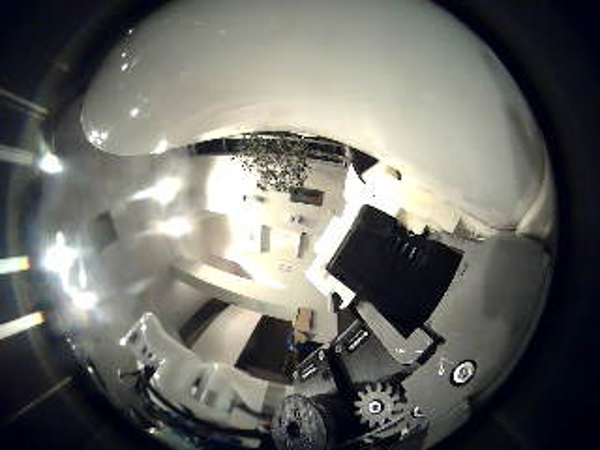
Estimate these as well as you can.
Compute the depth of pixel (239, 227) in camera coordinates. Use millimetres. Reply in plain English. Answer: Pixel (239, 227) appears at a camera distance of 3504 millimetres.
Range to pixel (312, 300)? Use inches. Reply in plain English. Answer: Pixel (312, 300) appears at a camera distance of 105.9 inches.
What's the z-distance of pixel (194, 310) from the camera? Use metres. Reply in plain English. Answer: From the lens, pixel (194, 310) is about 3.232 metres away.
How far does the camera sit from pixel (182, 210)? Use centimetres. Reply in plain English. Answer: Measured from the camera, pixel (182, 210) is 331.7 centimetres away.
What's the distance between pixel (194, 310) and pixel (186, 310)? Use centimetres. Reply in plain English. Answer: In the real scene, pixel (194, 310) and pixel (186, 310) are separated by 30.7 centimetres, point to point.
